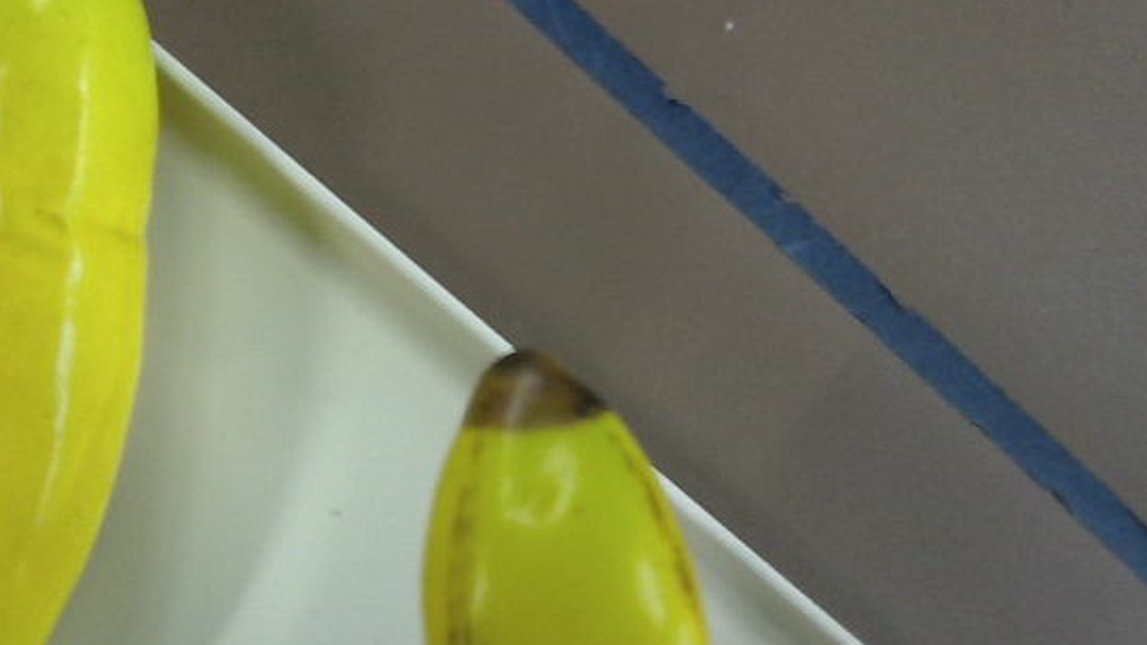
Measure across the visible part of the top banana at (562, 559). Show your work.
Actual span ≈ 3.8 cm
Opposite edges: (427, 564), (687, 556)
Span in the image = √((687 - 427)² + (564 - 556)²) = 260 px
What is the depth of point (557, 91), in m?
0.207
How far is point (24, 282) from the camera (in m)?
0.151
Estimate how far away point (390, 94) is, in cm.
20.4
